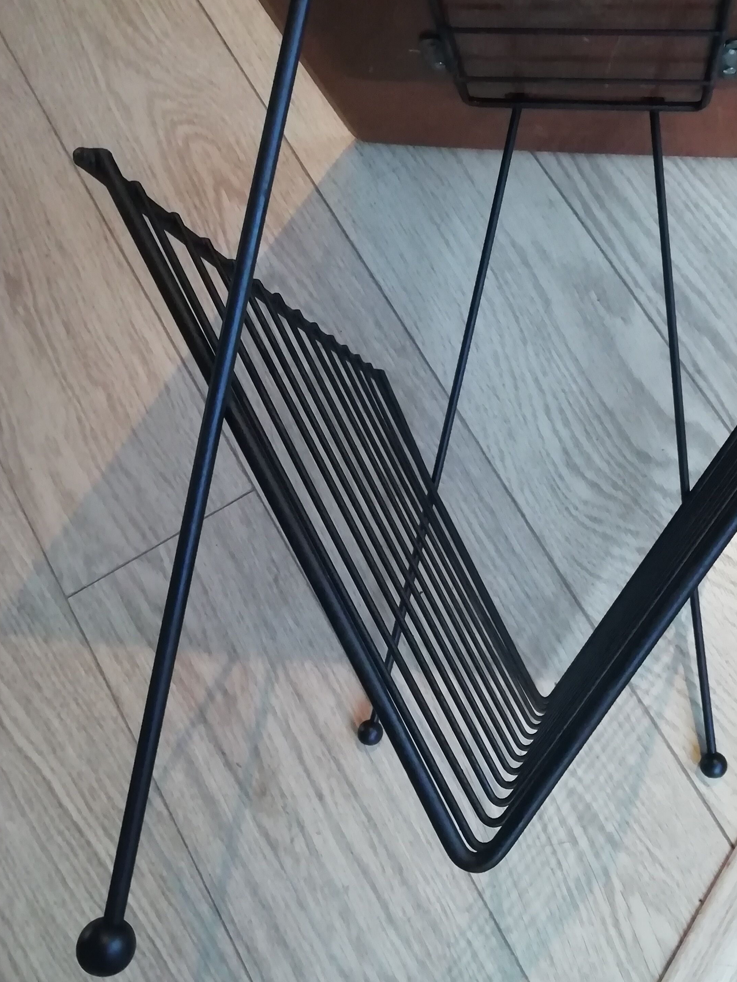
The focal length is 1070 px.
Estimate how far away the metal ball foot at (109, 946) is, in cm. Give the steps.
Edges: (76, 946), (135, 946)
Actual size ~ 2.2 cm
Size in pixels = 135 - 76 = 59 px
Distance = focal length * actual size / size in pixels = 1070 * 2.2 / 59 = 39.9 cm
